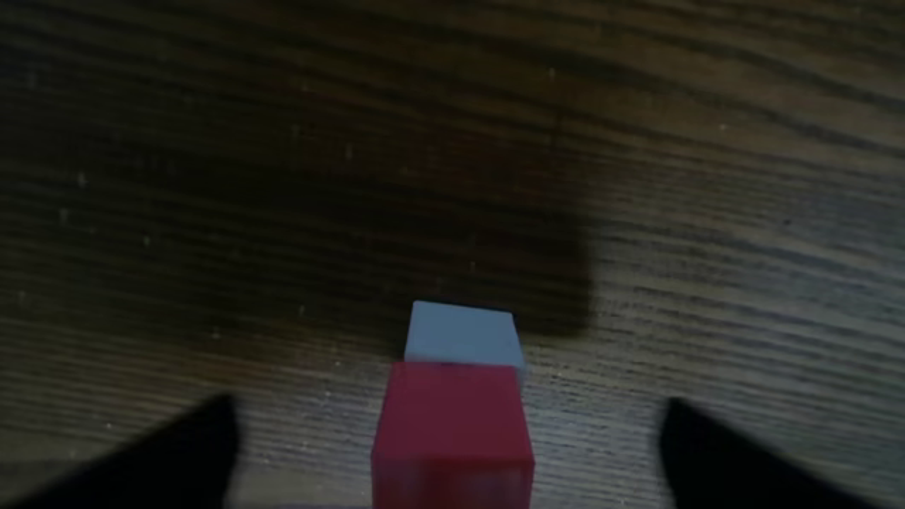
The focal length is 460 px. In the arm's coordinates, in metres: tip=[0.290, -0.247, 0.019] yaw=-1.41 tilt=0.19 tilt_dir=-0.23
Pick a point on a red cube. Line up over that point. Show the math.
Red cube: pixel (453, 430)
Where the gripper would land: (443, 425)
Error right in the image ≈ 0.002 m
Error up in the image ≈ 0.007 m
Image right, in the arm's axes = (cos(yaw), sin(yaw)) = (cos(-1.41), sin(-1.41)) = (0.160, -0.987)
Image up, in the arm's axes = (-sin(yaw), cos(yaw)) = (0.987, 0.160)
Move = error right · image right + error up · image up = 0.002 · (0.160, -0.987) + 0.007 · (0.987, 0.160) = (0.007, -0.001) m
Target = tip + move = (0.290, -0.247) + (0.007, -0.001) = (0.297, -0.248) m
Distance to move = √(0.007² + (-0.001)²) = 0.007 m
Lined up already (within 0.02 m)? 0.007 < 0.02, so yes
